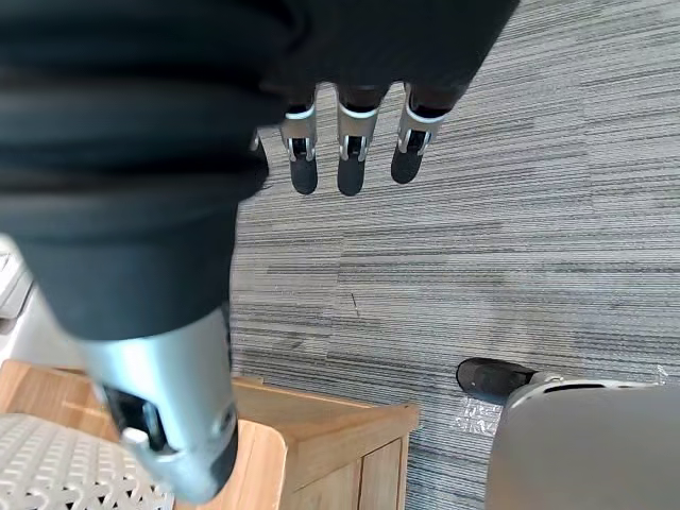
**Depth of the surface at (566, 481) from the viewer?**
14.1cm

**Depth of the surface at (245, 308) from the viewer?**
79.8cm

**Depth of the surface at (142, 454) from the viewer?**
6.7cm

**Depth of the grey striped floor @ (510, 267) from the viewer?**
58.4cm

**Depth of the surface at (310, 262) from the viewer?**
75.8cm

